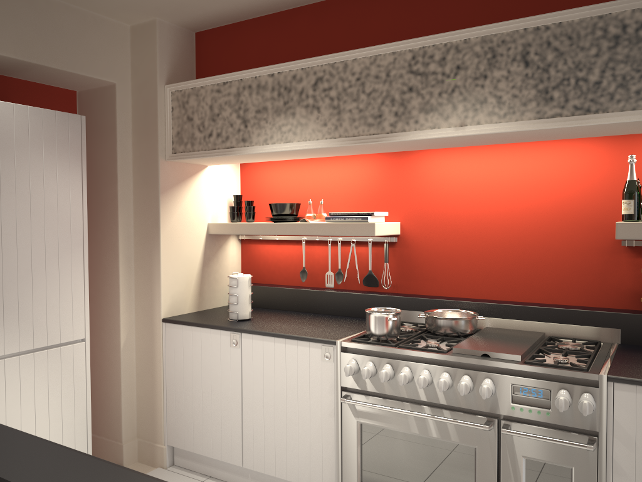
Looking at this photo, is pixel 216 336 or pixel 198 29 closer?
pixel 216 336

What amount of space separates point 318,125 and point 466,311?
1.39m

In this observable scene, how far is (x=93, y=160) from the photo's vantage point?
3877 mm

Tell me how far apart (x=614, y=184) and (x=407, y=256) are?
1285mm

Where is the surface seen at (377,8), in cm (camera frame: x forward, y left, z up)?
(321, -33, 132)

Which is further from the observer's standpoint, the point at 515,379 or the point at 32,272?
the point at 32,272

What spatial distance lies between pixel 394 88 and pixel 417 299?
4.37 feet

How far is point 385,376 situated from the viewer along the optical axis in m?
2.80

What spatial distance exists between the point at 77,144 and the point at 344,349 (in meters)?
1.89

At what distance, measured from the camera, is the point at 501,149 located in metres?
3.33

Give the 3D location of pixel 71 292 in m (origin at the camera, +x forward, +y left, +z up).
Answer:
(3.13, 1.40, -0.31)

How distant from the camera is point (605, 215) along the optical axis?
3.05 m

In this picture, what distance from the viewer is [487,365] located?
2.58 metres

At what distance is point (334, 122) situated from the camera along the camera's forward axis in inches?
121

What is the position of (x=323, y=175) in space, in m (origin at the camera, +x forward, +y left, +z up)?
(3.99, -0.02, 0.45)

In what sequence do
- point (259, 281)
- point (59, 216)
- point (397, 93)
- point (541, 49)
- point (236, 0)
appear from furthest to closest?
point (259, 281) > point (236, 0) > point (59, 216) > point (397, 93) > point (541, 49)

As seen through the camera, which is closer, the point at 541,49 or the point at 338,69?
the point at 541,49

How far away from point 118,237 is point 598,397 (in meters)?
2.99

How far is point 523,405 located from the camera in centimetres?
250

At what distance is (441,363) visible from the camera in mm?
2732

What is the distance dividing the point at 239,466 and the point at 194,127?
218cm

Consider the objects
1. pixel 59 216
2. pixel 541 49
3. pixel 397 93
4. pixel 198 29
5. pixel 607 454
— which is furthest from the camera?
pixel 198 29

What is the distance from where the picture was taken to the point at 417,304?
11.5 feet
